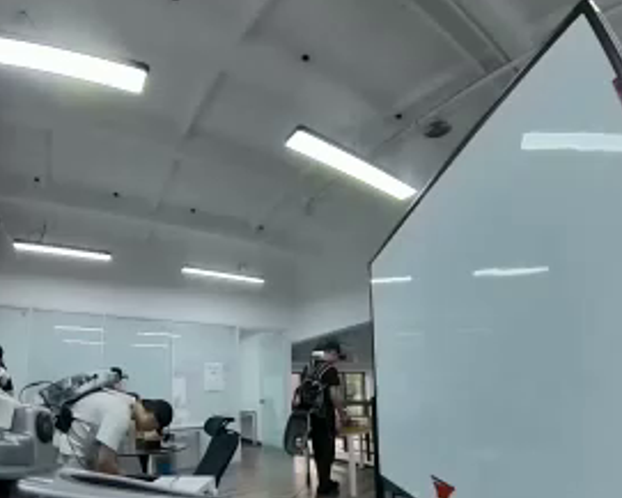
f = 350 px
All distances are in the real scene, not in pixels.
Query: Any idea how far the spot at pixel [478, 56] is from the spot at pixel [554, 294]?
Result: Roughly 2.63 m.
Query: Can you tell how far the spot at pixel [276, 90] is from the camera?
Result: Roughly 3.15 m.
Query: What's the range from the camera to the spot at pixel [494, 69]?
Result: Roughly 2.29 m.
Query: What's the distance from my viewpoint to the spot at pixel [200, 141]?
Result: Roughly 3.76 m.
Query: Roughly how far is the spot at pixel [200, 141] from the spot at pixel [519, 453] in the actual scene?
Result: Roughly 3.94 m.
